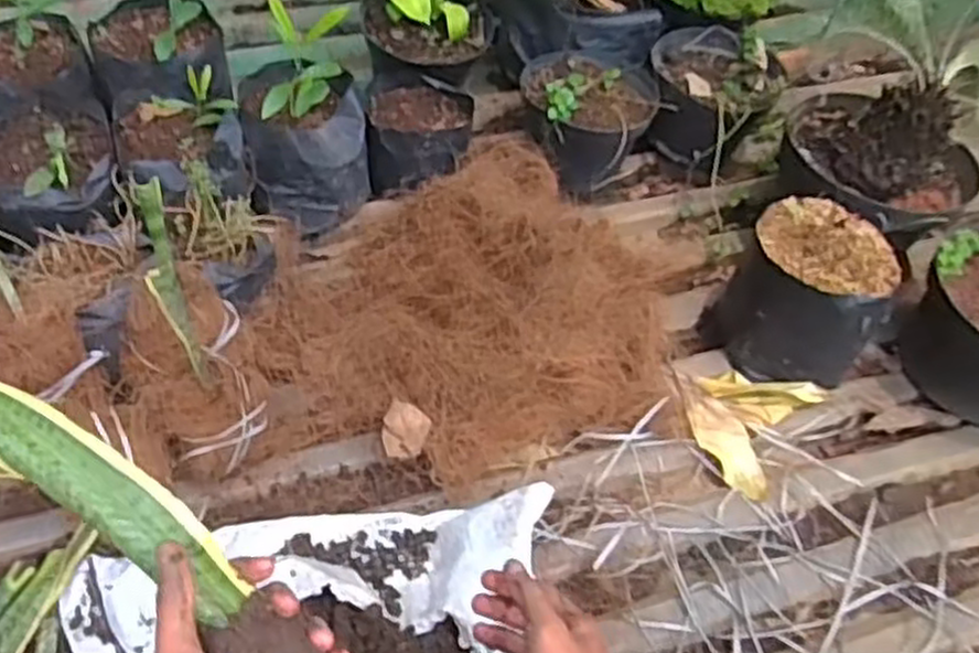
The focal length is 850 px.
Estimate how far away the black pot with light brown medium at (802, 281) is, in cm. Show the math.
Opposite edges: (847, 207), (752, 381)
Actual size ≈ 21.9 cm
Size in the image = sqrt((847 - 752)^2 + (381 - 207)^2) = 198 px
Distance = focal length * actual size / size in the image = 850 * 21.9 / 198 = 94.0 cm
